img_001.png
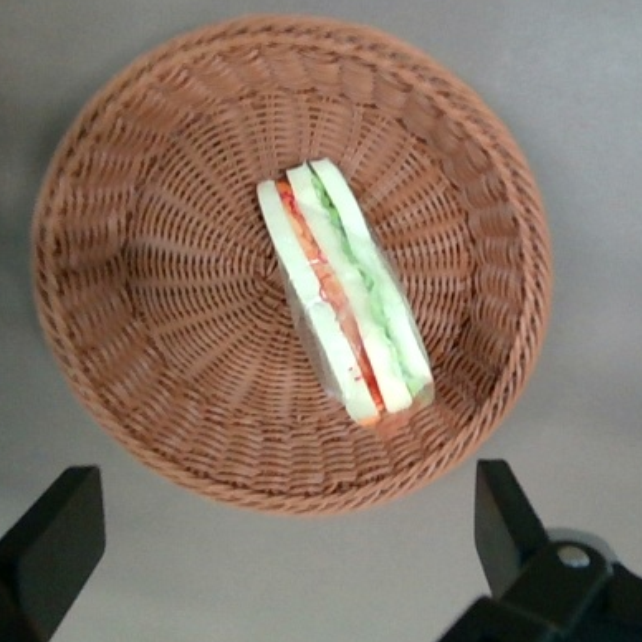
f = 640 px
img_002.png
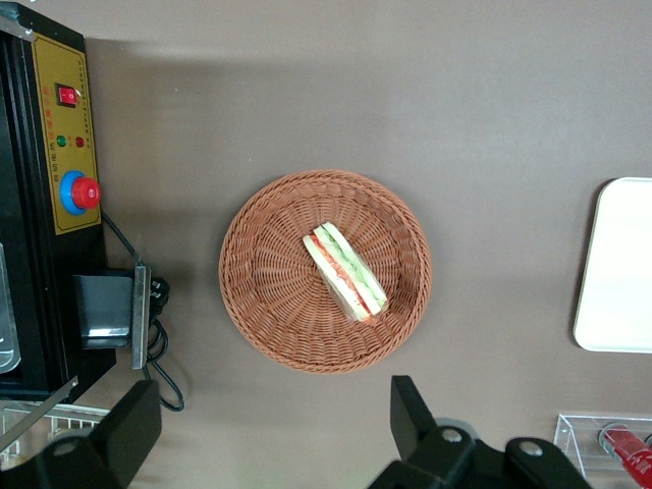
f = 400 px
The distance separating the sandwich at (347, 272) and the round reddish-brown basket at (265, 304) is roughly 16.2cm.
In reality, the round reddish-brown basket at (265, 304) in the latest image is 29.2cm wide.
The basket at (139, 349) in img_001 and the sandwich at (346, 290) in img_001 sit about 16.6cm from each other.
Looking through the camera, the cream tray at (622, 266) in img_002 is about 58.2cm away.
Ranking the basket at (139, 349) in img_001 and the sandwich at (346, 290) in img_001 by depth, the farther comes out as the basket.
